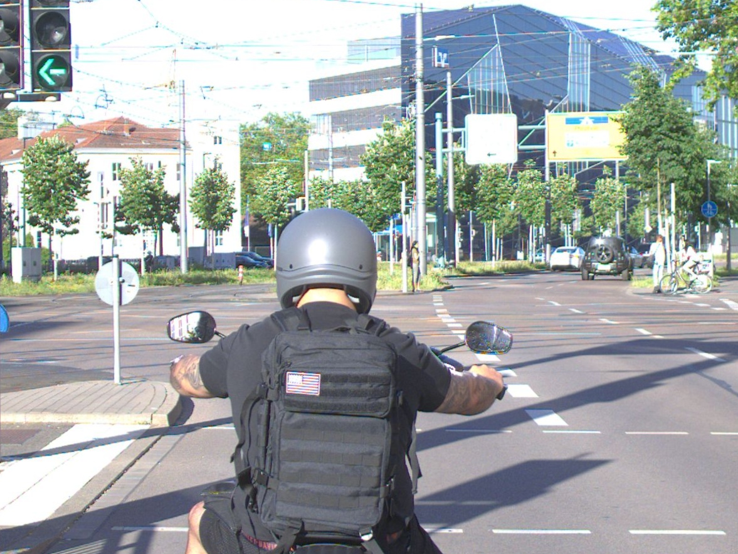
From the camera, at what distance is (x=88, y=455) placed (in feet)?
49.1

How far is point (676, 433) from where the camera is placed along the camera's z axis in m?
17.2

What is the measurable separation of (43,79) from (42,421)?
428cm

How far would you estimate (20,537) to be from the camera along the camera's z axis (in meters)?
10.8

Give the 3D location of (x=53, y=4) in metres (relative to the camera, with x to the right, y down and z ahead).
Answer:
(-2.02, -1.74, 13.80)

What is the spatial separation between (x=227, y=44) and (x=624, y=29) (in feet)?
26.5

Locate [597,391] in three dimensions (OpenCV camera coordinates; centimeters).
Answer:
(226, 112, 2116)

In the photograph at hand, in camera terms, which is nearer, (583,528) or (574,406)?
(583,528)

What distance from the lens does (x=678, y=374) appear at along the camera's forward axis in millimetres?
23924

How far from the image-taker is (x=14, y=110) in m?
14.2

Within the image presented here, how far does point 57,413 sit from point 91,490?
4335 millimetres

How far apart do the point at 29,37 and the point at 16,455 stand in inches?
107

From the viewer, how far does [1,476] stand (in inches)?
529

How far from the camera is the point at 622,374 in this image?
23868 millimetres

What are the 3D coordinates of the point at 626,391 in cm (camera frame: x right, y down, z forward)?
(252, 112, 2106)

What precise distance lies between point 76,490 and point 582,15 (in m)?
26.0

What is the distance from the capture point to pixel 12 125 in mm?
14064

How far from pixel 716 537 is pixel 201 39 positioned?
35.5m

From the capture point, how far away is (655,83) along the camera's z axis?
245 ft
